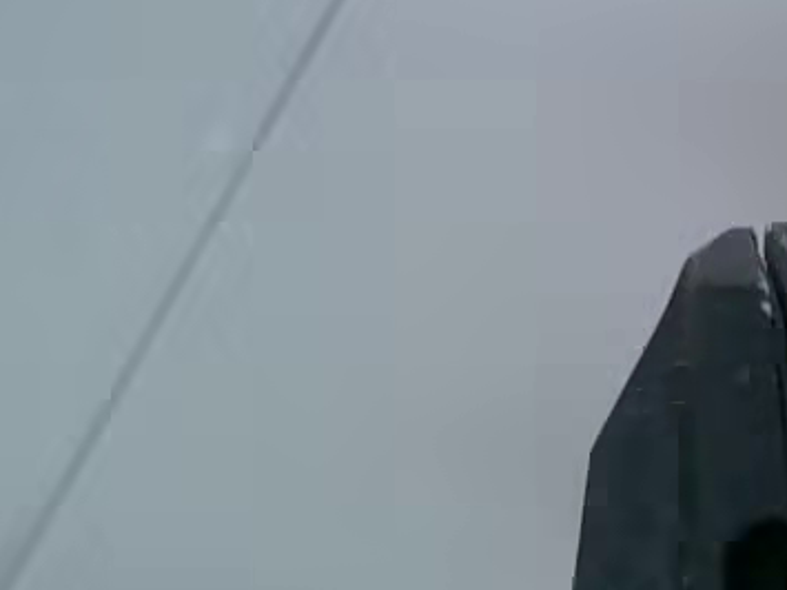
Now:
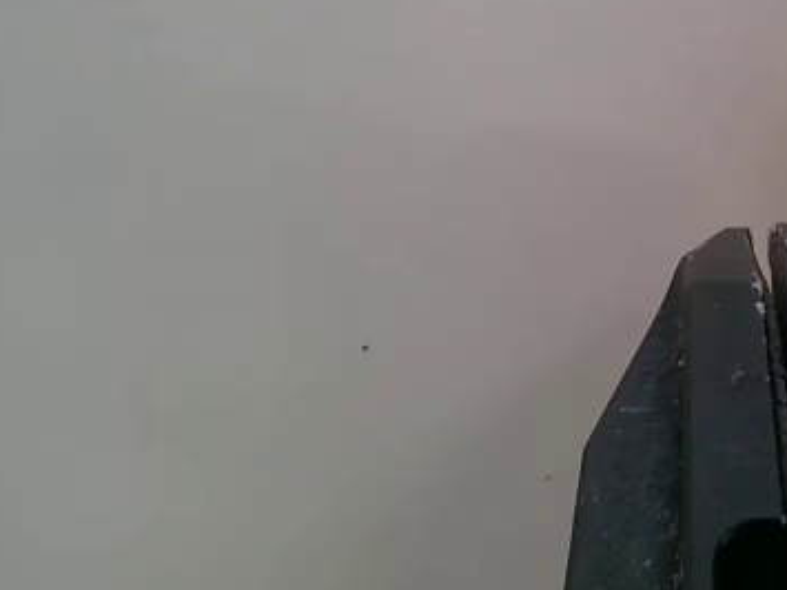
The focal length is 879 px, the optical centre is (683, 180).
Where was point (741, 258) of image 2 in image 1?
on the gripper
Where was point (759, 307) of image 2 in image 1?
on the gripper
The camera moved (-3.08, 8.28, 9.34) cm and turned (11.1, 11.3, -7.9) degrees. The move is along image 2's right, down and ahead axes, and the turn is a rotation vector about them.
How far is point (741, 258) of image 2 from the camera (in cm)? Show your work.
In image 1: it moves with the camera, so can't triangulate
Depth ≈ 8.3 cm
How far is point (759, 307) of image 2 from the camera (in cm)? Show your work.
In image 1: it moves with the camera, so can't triangulate
Depth ≈ 7.5 cm
